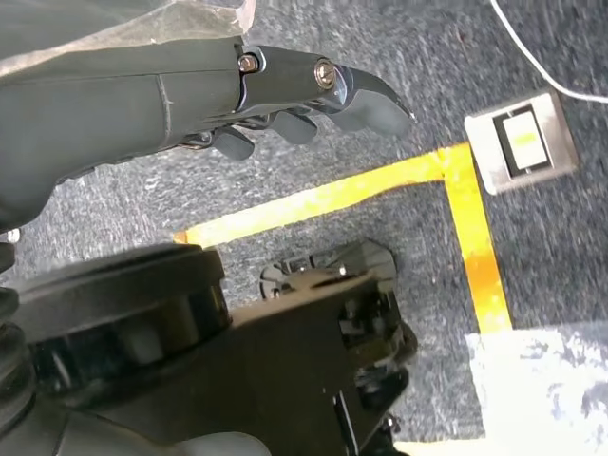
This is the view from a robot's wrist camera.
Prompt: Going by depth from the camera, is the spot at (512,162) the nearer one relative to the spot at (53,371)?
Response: no

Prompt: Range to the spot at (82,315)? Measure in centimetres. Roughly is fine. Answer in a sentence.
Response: The range from the camera to the spot at (82,315) is 14 cm.

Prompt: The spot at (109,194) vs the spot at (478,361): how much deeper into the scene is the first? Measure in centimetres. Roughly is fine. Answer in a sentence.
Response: Taking the spot at (478,361) as the reference, the spot at (109,194) is farther away by 23 cm.

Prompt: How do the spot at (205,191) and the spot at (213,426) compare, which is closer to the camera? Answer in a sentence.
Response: In this photo, of the spot at (205,191) and the spot at (213,426), the one closer to the camera is the spot at (213,426).

